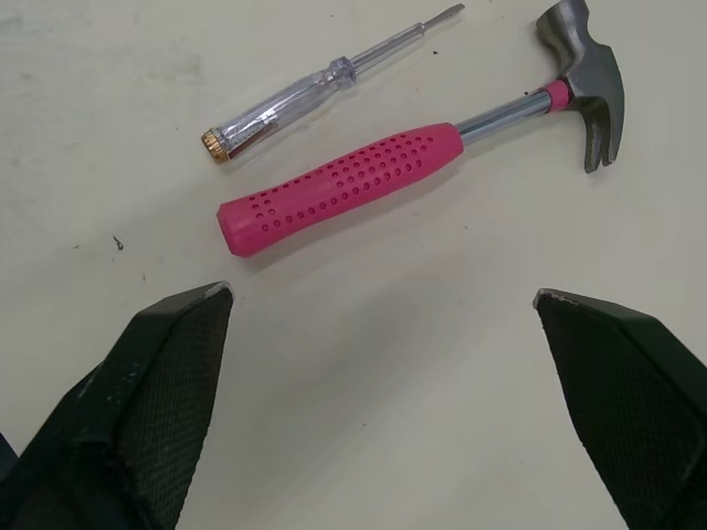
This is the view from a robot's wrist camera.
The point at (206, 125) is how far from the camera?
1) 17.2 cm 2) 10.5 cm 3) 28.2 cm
1
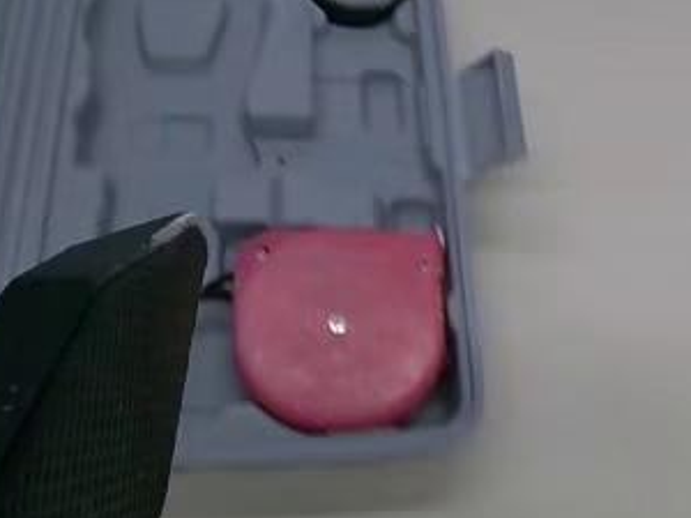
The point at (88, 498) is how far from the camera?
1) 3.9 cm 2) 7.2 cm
2
